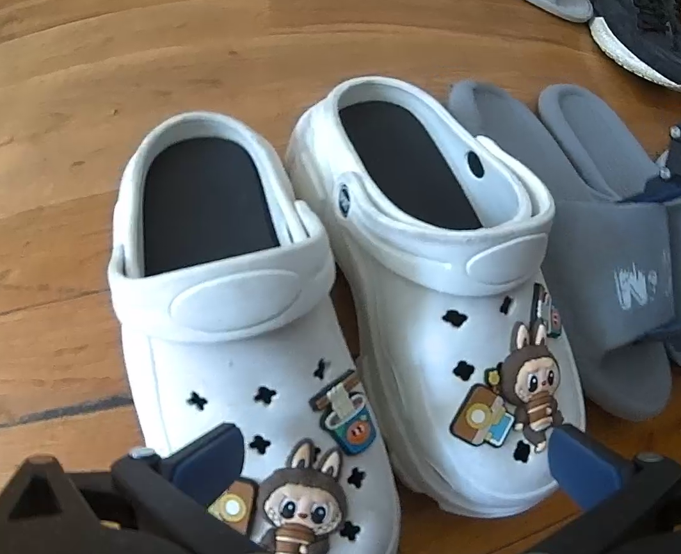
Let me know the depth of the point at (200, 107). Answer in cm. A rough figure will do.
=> 32
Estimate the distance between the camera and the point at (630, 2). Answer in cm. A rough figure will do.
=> 42
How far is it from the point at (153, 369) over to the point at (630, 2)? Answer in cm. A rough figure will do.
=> 59
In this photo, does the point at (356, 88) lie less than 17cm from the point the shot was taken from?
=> No.
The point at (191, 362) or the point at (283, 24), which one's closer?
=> point at (191, 362)
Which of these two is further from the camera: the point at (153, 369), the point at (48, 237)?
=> point at (48, 237)
